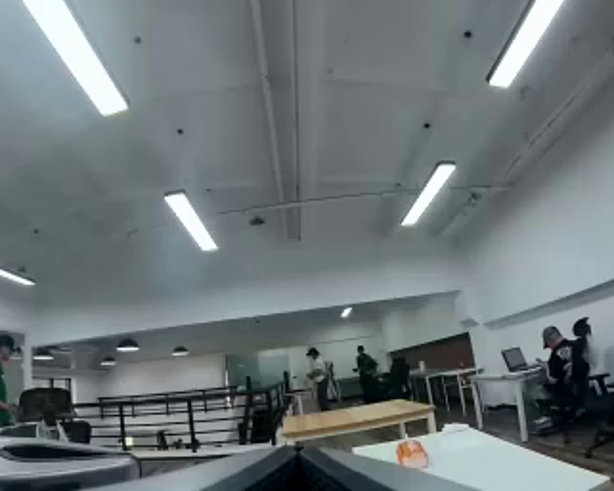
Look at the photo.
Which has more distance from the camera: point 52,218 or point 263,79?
Point 52,218.

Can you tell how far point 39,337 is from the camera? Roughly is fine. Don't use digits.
Three hundred fifty-three centimetres.

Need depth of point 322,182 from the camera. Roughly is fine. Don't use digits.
Three hundred thirty-nine centimetres.

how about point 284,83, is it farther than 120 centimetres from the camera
Yes.

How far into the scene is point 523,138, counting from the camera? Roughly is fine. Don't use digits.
Two hundred sixty-one centimetres.

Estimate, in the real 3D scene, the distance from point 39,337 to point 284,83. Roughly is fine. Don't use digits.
Five hundred ten centimetres.

